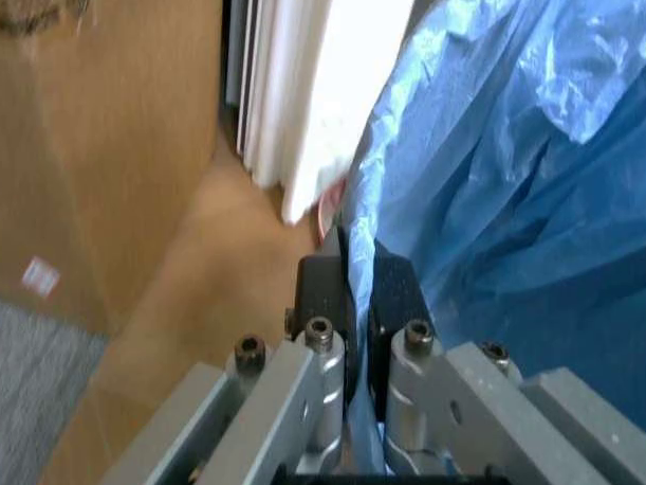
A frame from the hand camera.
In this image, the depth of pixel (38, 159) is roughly 11.4 inches.
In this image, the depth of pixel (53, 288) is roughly 15.8 inches.
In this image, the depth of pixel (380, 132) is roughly 4.6 inches.
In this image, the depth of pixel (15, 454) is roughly 14.8 inches.
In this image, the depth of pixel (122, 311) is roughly 17.9 inches.
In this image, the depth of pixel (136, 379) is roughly 17.2 inches.
